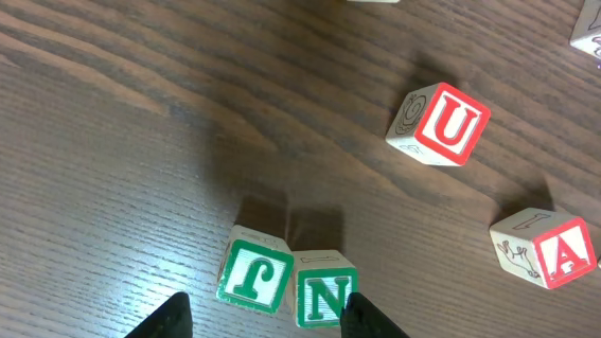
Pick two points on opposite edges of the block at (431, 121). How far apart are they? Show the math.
Real span ≈ 4.0 cm
Endpoints: (402, 106), (475, 144)
Span in the image = √((475 − 402)² + (144 − 106)²) = 82 px
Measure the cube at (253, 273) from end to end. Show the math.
Real span ≈ 3.5 cm
Endpoints: (244, 306), (266, 234)
Span in the image = √((266 − 244)² + (306 − 234)²) = 75 px
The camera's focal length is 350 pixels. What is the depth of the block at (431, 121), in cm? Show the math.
Depth = focal length × real span / span in the image = 350 × 4.0 / 82 = 17.1 cm
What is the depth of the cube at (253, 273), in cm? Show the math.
Depth = focal length × real span / span in the image = 350 × 3.5 / 75 = 16.3 cm
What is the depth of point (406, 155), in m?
0.19
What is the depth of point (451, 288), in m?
0.20
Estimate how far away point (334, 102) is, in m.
0.18
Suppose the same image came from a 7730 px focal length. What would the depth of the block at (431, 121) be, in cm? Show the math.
Depth = focal length × real span / span in the image = 7730 × 4.0 / 82 = 377.1 cm
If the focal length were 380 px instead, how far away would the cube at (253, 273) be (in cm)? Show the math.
Depth = focal length × real span / span in the image = 380 × 3.5 / 75 = 17.7 cm
